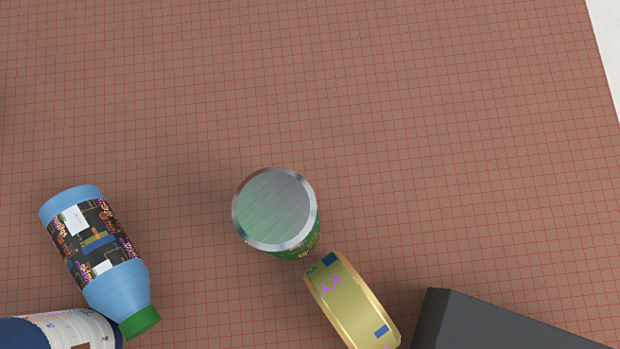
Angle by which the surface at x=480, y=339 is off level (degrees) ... 0 degrees
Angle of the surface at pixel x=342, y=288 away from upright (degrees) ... 68 degrees
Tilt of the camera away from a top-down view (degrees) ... 13 degrees
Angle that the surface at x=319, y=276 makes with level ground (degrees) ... 50 degrees
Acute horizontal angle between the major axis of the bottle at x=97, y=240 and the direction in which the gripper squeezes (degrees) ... 52 degrees
